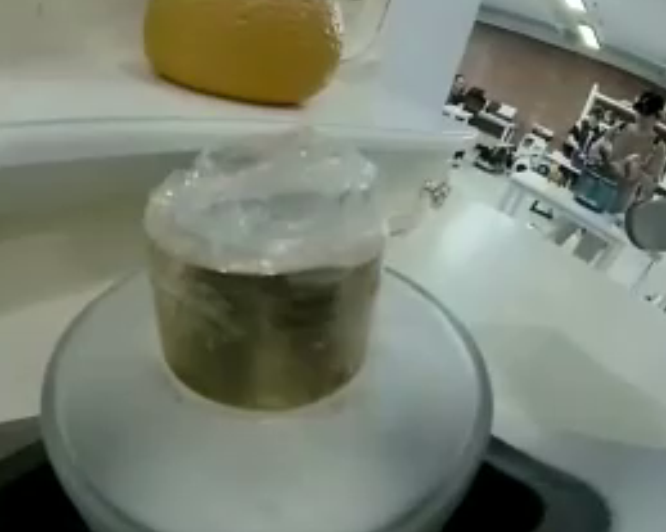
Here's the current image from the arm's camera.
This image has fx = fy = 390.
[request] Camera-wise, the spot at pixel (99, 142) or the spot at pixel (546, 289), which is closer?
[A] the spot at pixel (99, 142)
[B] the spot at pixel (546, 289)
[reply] A
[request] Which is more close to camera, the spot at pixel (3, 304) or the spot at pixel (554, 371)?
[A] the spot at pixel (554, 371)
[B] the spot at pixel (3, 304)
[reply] B
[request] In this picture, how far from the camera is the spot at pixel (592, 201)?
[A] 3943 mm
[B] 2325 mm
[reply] B
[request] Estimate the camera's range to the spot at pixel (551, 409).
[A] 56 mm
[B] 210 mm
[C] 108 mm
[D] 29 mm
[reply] B
